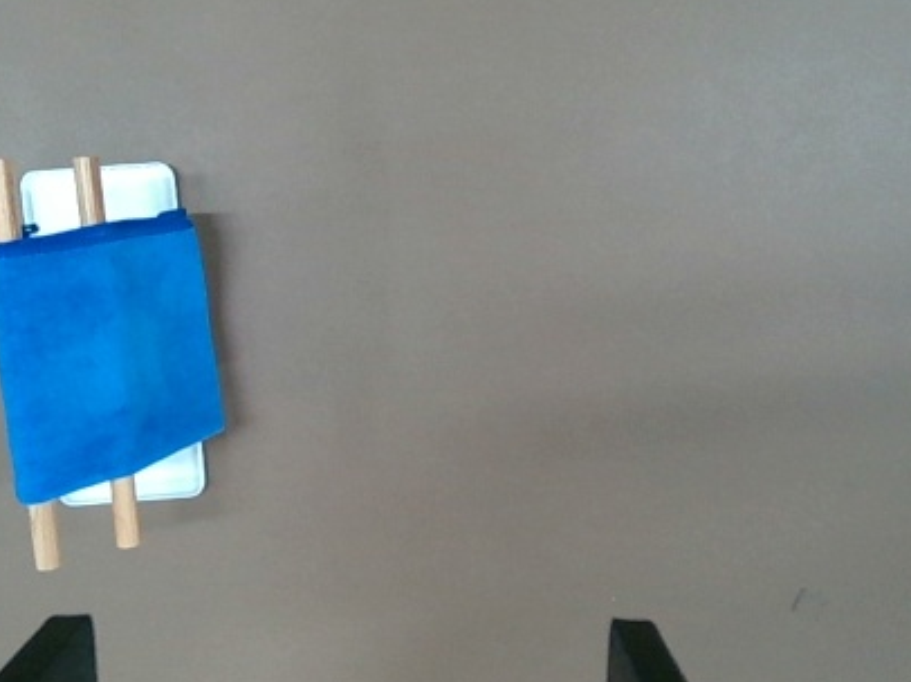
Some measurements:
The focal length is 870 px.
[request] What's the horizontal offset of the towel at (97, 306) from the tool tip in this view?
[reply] left 0.172 m
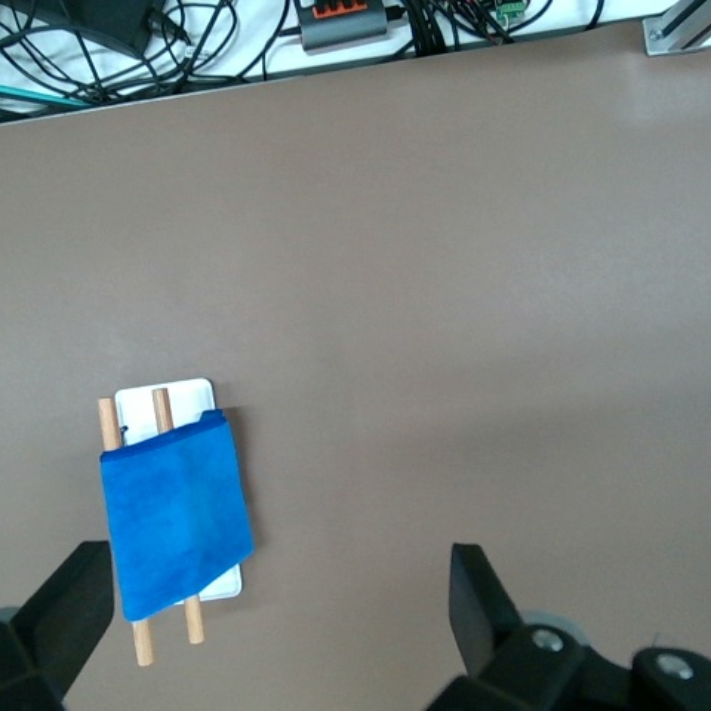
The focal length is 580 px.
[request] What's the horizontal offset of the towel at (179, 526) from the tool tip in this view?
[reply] left 0.115 m
